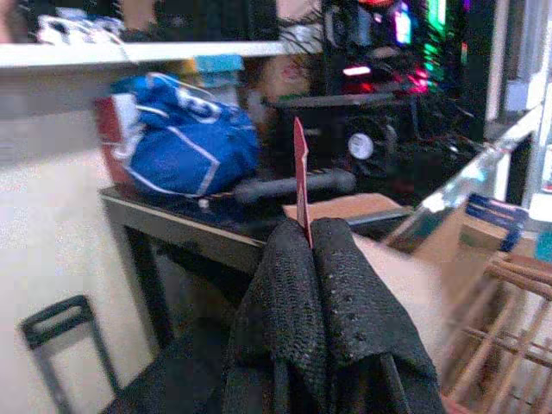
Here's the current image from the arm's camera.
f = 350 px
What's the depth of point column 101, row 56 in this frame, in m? The depth is 0.666 m.
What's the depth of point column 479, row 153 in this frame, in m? The depth is 0.766 m.
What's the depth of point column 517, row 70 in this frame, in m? The depth is 1.067 m.
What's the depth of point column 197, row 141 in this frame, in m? The depth is 0.680 m.
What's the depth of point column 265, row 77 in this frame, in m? The depth is 1.080 m.
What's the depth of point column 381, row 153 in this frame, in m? The depth is 0.667 m.
